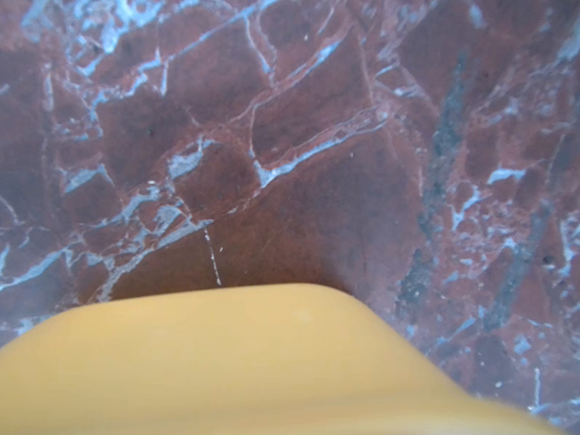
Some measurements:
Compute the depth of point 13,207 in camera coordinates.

Approx. 0.072 meters

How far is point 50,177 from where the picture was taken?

Approx. 0.073 meters

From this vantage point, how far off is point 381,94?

Approx. 0.090 meters

